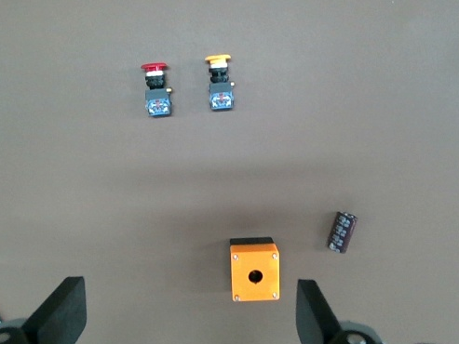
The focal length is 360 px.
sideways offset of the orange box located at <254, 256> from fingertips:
2.7 in to the right
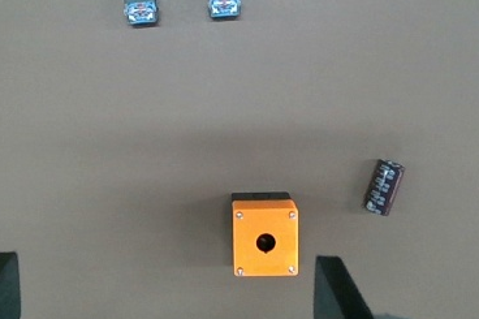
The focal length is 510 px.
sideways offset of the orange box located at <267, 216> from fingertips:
3.3 in to the right
